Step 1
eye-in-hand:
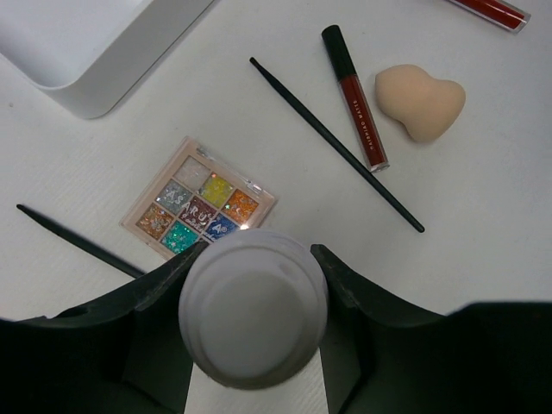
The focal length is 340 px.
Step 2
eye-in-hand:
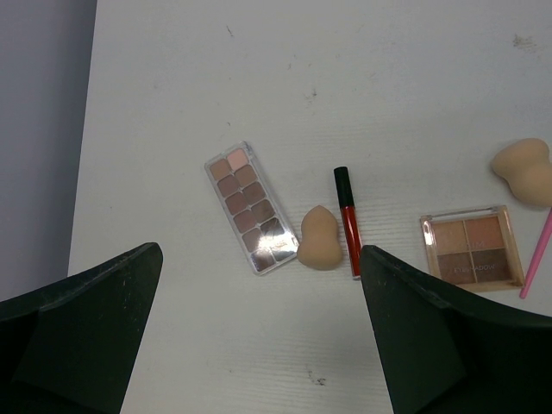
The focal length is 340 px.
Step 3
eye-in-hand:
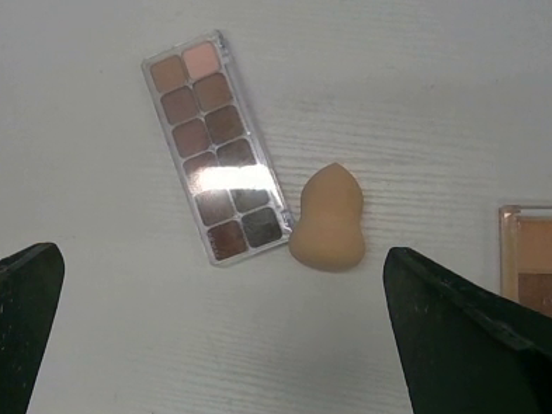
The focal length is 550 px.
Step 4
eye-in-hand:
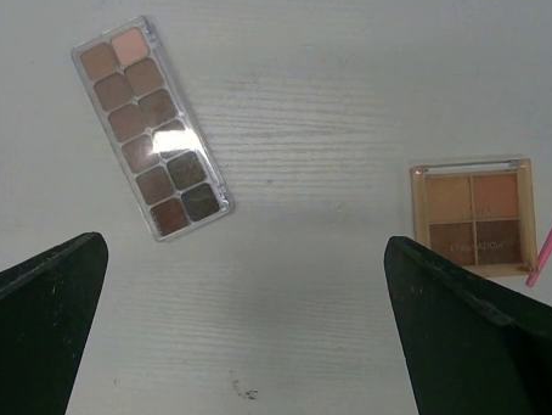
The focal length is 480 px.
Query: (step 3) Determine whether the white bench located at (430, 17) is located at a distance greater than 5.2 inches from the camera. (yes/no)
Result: yes
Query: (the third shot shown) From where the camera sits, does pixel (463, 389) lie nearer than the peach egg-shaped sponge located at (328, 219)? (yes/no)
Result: yes
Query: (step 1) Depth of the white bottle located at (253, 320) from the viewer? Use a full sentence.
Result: Relative to the camera, the white bottle located at (253, 320) sits at a depth of 3.5 inches.
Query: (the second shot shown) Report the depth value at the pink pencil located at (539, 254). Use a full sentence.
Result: The pink pencil located at (539, 254) sits 10.5 inches from the camera.
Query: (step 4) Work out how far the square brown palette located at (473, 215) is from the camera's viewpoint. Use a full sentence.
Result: The estimated depth of the square brown palette located at (473, 215) from the camera is 10.9 inches.
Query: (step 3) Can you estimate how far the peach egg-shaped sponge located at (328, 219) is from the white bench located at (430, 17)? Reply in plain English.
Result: Straight-line distance, the white bench located at (430, 17) to the peach egg-shaped sponge located at (328, 219): 5.1 inches.
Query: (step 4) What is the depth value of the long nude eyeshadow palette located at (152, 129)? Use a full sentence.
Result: The distance from the camera to the long nude eyeshadow palette located at (152, 129) is 11.2 inches.
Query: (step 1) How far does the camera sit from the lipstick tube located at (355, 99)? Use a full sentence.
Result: Seen from the camera, the lipstick tube located at (355, 99) lies at a depth of 8.7 inches.
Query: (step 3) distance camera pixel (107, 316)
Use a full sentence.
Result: Relative to the camera, pixel (107, 316) sits at a depth of 12.5 inches.
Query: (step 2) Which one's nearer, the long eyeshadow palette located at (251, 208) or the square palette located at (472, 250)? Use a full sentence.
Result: Comparing how far the long eyeshadow palette located at (251, 208) and the square palette located at (472, 250) are from the camera, the nearer is the square palette.
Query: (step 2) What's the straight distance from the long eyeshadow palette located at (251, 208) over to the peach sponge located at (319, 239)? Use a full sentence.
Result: distance from the long eyeshadow palette located at (251, 208) to the peach sponge located at (319, 239) is roughly 3.2 inches
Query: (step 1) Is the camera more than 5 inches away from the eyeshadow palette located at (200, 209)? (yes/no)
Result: yes
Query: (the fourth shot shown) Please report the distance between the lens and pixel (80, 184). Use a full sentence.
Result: Pixel (80, 184) has a depth from the camera of 11.4 inches.
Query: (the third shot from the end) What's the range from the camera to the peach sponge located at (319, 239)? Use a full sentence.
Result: The peach sponge located at (319, 239) has a depth from the camera of 11.2 inches.
